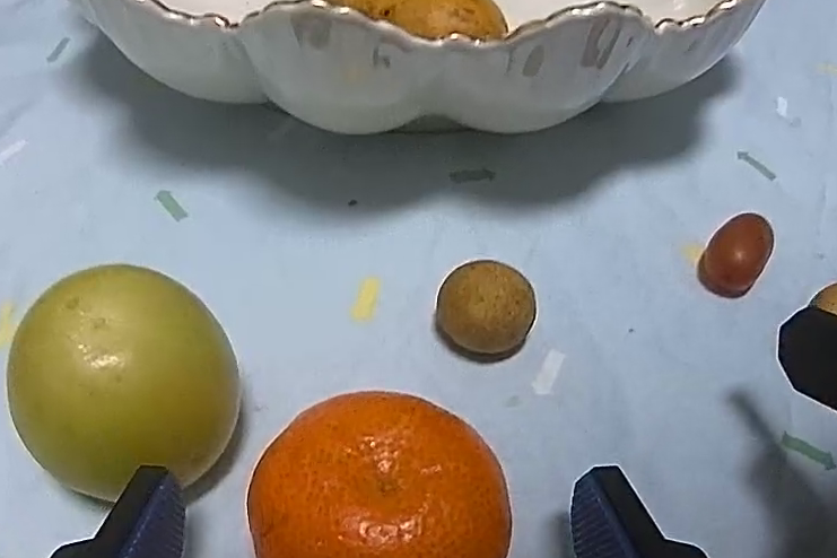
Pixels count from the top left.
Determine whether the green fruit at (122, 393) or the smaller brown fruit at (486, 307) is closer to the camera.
the green fruit
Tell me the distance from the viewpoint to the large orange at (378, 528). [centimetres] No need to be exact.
roughly 10 centimetres
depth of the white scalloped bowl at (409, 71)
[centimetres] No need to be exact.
roughly 16 centimetres
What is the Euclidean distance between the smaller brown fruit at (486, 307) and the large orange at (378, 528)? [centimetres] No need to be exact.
roughly 7 centimetres
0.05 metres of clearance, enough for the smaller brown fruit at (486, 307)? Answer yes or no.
yes
